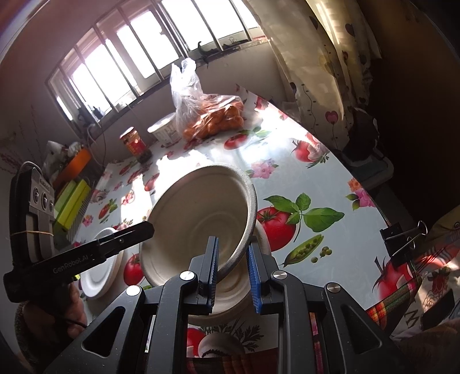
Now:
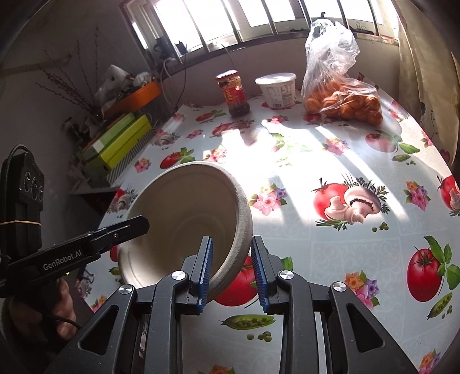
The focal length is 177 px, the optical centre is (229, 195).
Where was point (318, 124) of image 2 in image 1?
[192, 148]
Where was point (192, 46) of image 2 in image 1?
[105, 110]
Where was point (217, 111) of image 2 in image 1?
[133, 161]
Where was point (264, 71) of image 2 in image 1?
[161, 115]
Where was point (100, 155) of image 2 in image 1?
[57, 221]
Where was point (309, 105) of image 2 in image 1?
[185, 136]
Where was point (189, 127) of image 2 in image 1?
[114, 181]
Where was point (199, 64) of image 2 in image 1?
[112, 125]
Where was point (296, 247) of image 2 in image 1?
hidden
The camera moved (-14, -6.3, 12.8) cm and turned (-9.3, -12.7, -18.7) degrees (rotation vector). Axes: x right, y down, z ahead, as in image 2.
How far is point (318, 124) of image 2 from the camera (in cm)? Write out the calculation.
Match in image 1: (192, 148)
Lens distortion: too large to triangulate
Depth by eye ≈ 33.8 cm
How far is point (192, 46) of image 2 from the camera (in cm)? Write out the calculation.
Match in image 1: (105, 110)
Lens distortion: too large to triangulate
Depth by eye ≈ 55.3 cm
